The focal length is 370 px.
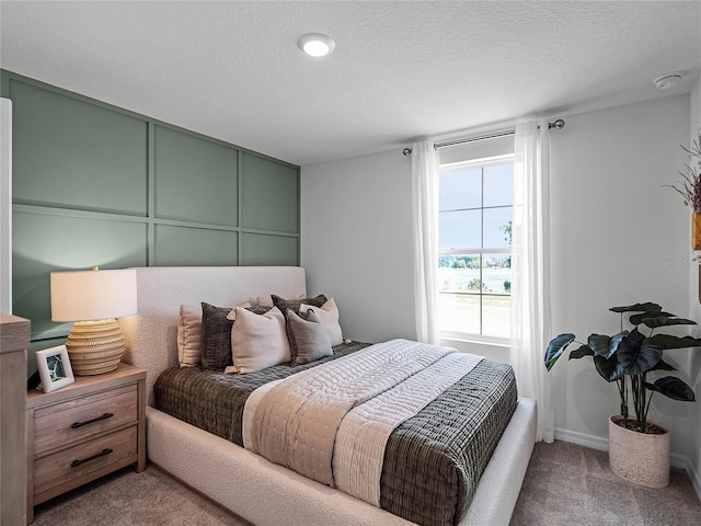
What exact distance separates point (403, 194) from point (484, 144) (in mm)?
832

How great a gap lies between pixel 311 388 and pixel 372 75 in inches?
72.9

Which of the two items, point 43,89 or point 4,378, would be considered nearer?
point 4,378

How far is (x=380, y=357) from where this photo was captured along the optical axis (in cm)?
261

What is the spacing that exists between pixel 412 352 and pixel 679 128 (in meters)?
2.34

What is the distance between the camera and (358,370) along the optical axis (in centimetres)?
234

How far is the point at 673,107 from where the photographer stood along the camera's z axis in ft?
8.13

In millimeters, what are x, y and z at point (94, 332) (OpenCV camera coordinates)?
(-1567, 426, 2273)

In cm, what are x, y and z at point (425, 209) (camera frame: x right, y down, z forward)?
(68, -48, 334)

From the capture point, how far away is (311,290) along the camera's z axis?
13.9ft

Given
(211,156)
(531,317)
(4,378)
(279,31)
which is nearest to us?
(4,378)

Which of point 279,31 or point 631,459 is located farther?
point 631,459

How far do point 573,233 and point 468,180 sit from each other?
3.29 feet

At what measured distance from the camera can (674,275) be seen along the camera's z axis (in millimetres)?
2477

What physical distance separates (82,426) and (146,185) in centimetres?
169

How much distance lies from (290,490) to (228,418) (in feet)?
1.97

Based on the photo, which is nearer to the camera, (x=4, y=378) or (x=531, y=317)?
(x=4, y=378)

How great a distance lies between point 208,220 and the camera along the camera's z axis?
131 inches

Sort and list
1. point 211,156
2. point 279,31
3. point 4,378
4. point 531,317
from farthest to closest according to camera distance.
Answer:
1. point 211,156
2. point 531,317
3. point 279,31
4. point 4,378

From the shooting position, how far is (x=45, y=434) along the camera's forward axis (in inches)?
76.9

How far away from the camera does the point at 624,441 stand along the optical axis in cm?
229

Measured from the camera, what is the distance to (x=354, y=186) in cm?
390

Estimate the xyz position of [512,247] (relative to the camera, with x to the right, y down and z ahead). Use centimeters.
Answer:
(128, -13, 293)
